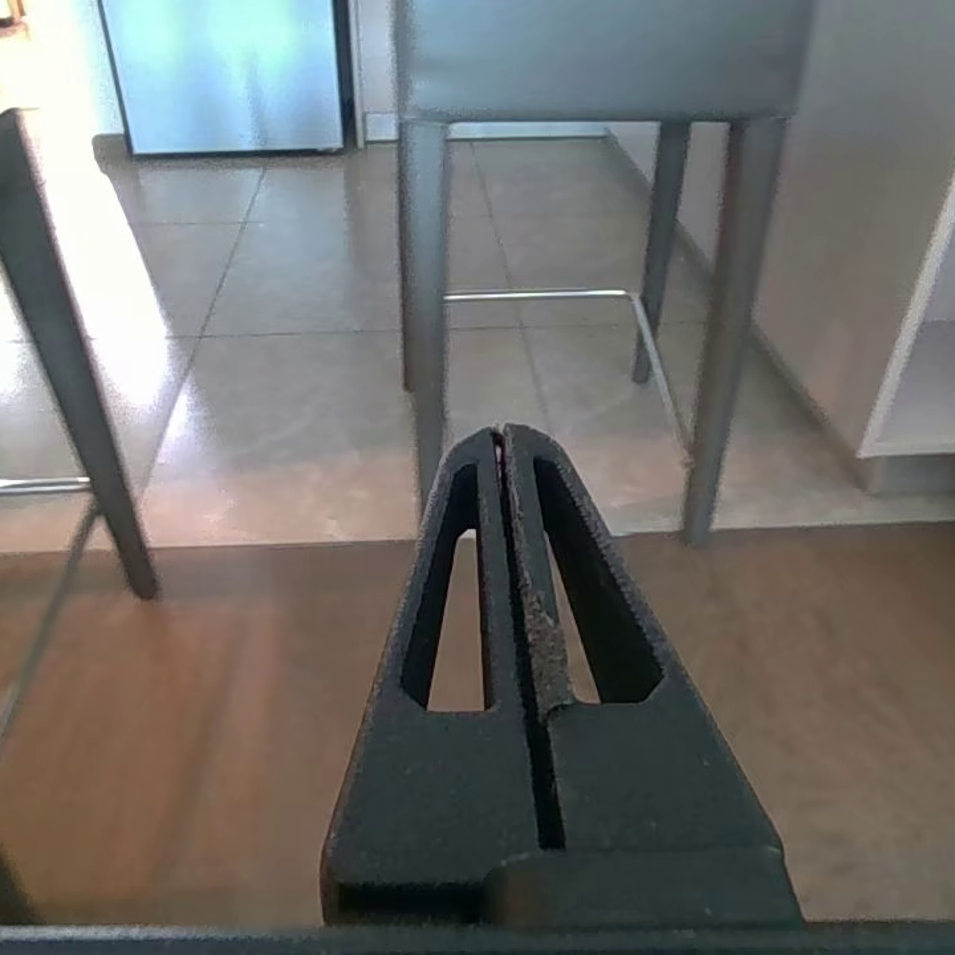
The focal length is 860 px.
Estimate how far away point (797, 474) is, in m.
1.270
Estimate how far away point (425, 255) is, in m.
0.909
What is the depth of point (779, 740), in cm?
90.4
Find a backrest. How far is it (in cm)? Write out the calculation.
Location: (525, 61)
Endpoints: (397, 61), (803, 61)
Size in the image = 803 - 397 = 406 px
Physical size ≈ 38.1 cm
Depth = focal length × physical size / size in the image = 860 × 38.1 / 406 = 80.7 cm
